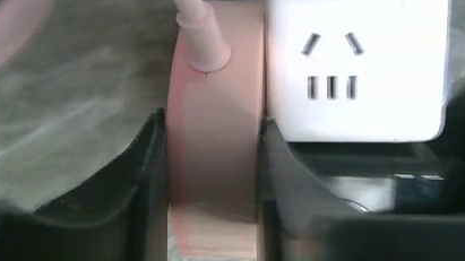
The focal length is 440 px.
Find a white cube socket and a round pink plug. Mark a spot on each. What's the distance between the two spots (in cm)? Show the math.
White cube socket: at (356, 57), depth ≈ 13.3 cm
Round pink plug: at (214, 95), depth ≈ 13.0 cm
Difference across the image ≈ 4.4 cm
Depth difference = 13.3 − 13.0 = 0.3 cm
Distance = √(difference across the image² + depth difference²) = √(4.4² + 0.3²) = 4.4 cm
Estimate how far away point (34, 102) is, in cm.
17.0
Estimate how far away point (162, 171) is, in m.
0.096
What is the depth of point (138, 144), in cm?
11.3
